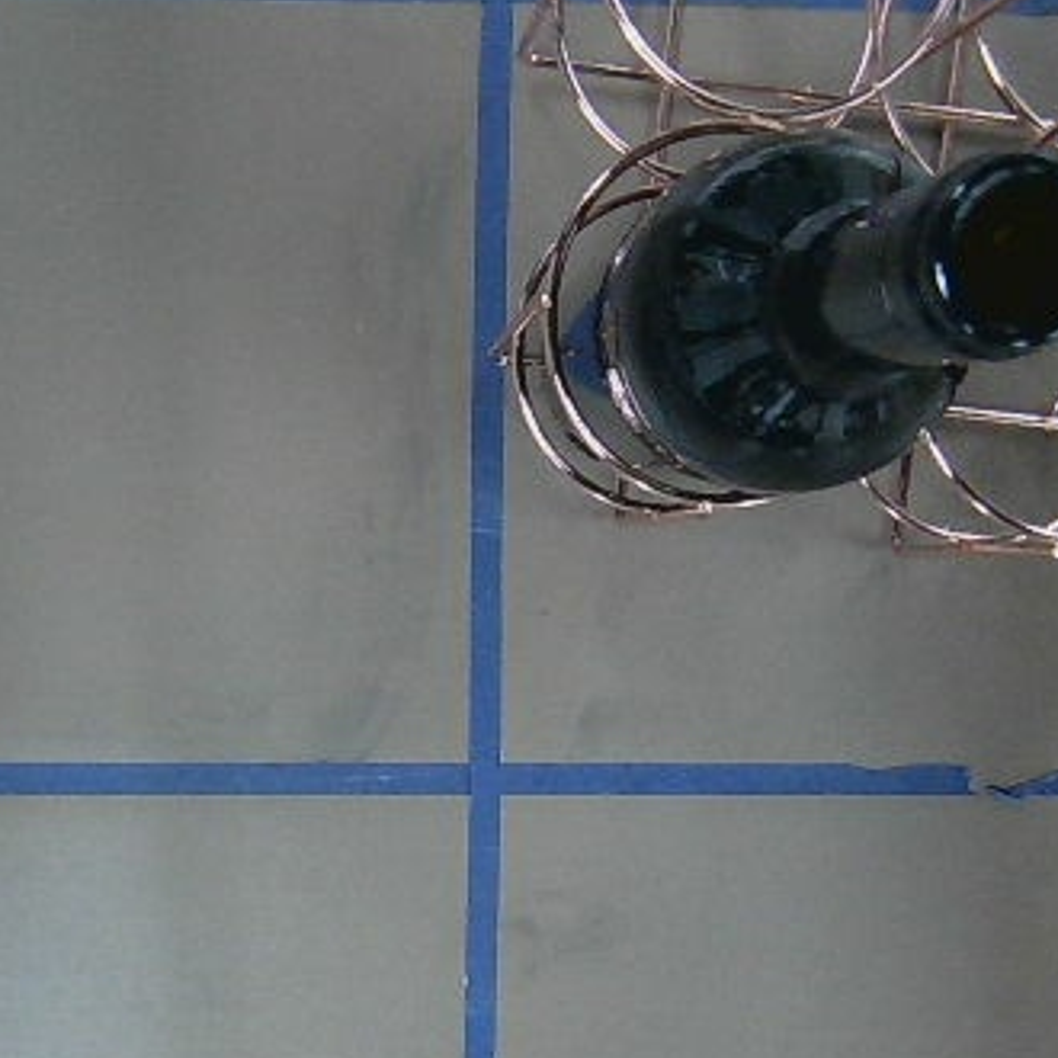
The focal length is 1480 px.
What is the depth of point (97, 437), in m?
0.449
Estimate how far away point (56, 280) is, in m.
0.444
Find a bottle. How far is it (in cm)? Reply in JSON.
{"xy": [787, 319], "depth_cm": 26.5}
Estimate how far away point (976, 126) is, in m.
0.449
